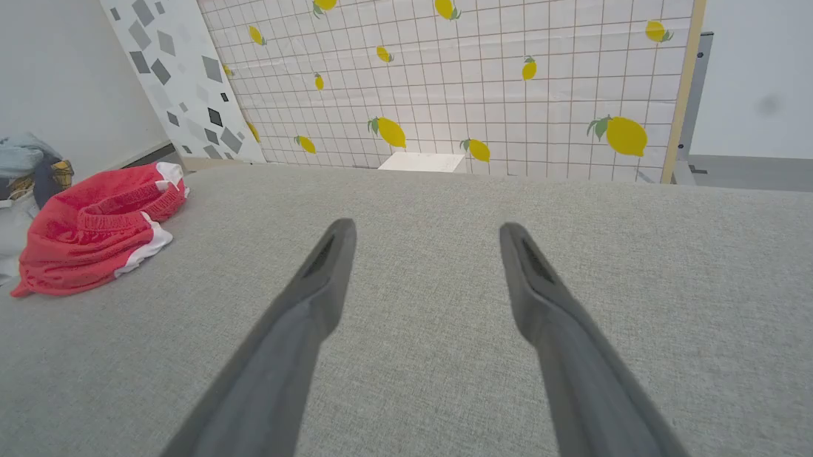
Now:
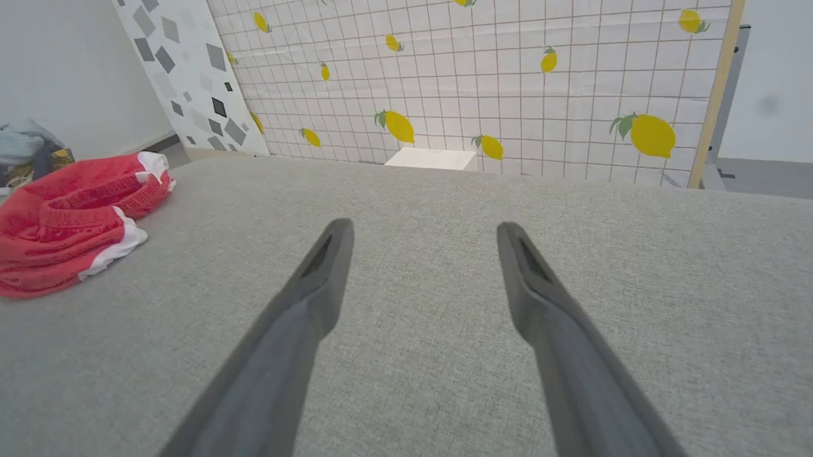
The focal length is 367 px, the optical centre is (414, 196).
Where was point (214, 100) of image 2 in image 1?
[210, 110]
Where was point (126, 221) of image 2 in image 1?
[153, 224]
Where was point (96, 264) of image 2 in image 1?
[130, 262]
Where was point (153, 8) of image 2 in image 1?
[149, 22]
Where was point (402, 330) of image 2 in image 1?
[403, 303]
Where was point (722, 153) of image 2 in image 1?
[693, 150]
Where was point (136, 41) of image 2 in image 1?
[131, 54]
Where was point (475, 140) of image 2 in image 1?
[463, 143]
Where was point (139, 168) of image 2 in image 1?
[158, 177]
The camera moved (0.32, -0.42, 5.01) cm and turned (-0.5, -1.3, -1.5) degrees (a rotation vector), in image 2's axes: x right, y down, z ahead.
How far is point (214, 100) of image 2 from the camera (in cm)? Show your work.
Match in image 1: (210, 110)
Lens distortion: small
Corrected for the turn = (210, 110) rotated by (0.5, 1.3, 1.5) degrees = (223, 103)
Disparity in x = 223 - 214 = 9 px, too small to triangulate
Depth by eye ≈ 128.1 cm
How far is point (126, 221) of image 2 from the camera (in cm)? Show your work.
Match in image 1: (153, 224)
Lens distortion: small
Corrected for the turn = (153, 224) rotated by (0.5, 1.3, 1.5) degrees = (165, 214)
Disparity in x = 165 - 126 = 39 px
Pixels from centre = 165 - 414 = -249 px
Depth = (focal length * move right - pixels from centre * move ahead) / disparity = (367 * 0.32 - (-249) * 5.01) / 39 = (117.44 - (-1247.49)) / 39 = 1364.93 / 39 = 35.0 cm
